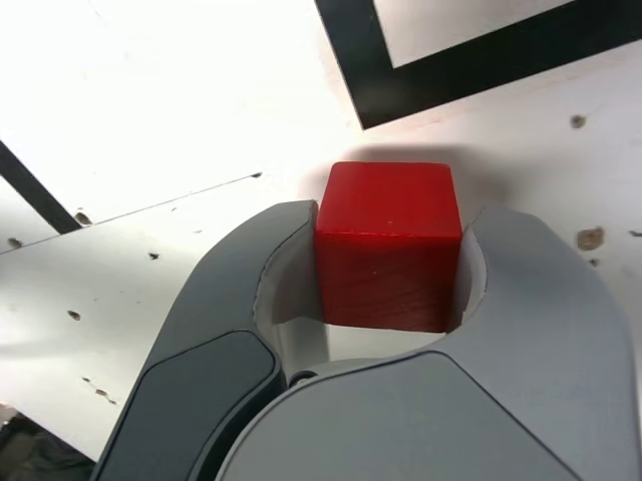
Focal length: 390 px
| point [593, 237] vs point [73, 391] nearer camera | point [593, 237] |
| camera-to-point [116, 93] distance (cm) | 16.4 |
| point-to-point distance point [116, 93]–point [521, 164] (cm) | 16.7 |
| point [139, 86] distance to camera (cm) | 16.0 |
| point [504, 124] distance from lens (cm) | 14.2 |
